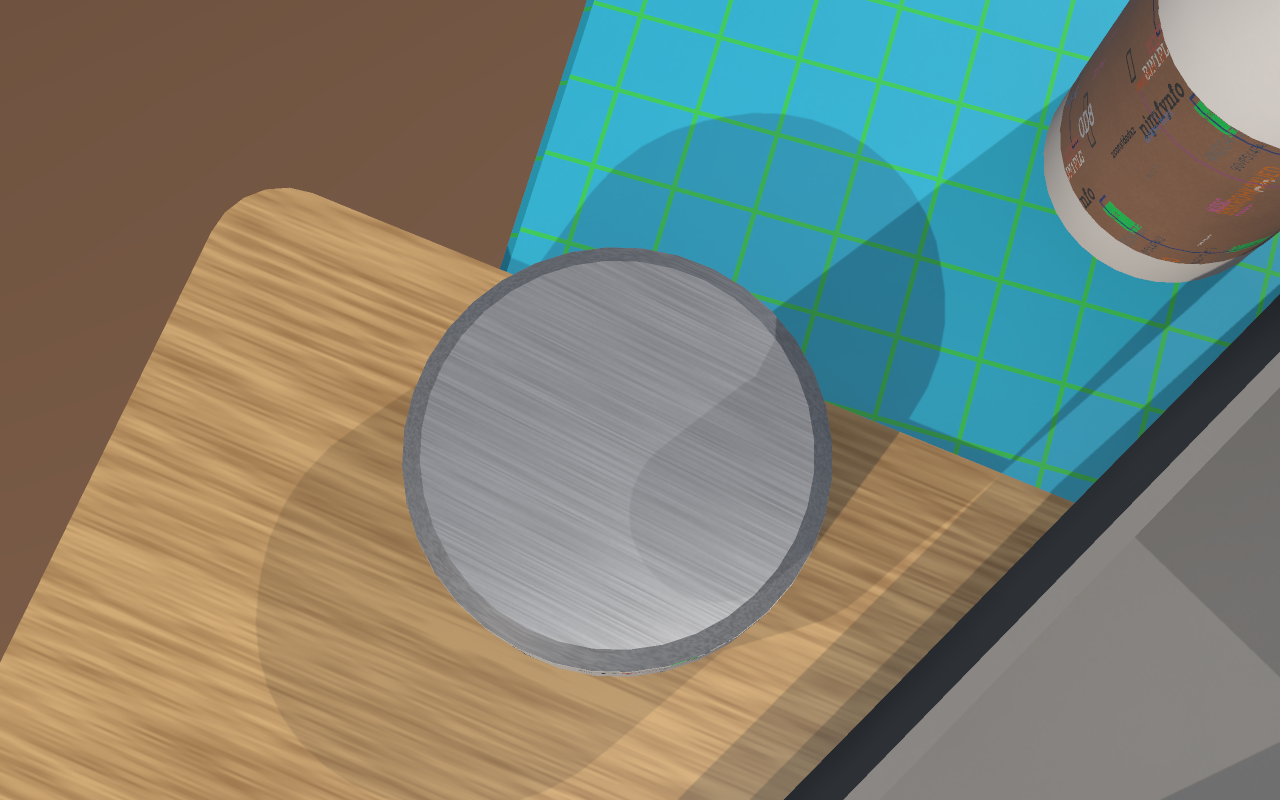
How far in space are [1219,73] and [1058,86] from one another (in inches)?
3.94

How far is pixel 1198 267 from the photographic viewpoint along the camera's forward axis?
0.353 metres

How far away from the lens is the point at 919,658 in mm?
345

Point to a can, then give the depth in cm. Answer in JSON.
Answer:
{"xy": [617, 461], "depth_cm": 31.8}

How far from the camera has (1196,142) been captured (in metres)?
0.297

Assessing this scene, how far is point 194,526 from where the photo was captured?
0.350m

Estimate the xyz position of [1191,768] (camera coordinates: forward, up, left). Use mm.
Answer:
(338, -76, -114)

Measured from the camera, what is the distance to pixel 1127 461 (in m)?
0.334

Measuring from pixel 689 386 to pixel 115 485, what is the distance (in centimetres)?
12.8

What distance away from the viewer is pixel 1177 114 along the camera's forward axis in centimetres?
29.5

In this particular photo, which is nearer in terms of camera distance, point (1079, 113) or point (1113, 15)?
point (1079, 113)

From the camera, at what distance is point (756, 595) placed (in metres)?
0.313

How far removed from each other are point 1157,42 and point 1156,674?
13.2cm

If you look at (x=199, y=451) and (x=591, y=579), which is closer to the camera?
(x=591, y=579)

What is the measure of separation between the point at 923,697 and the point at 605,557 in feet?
0.216

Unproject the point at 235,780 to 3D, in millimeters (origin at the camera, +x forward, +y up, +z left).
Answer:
(340, -79, 84)

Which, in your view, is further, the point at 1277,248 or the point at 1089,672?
the point at 1277,248

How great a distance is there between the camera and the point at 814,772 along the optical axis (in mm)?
334
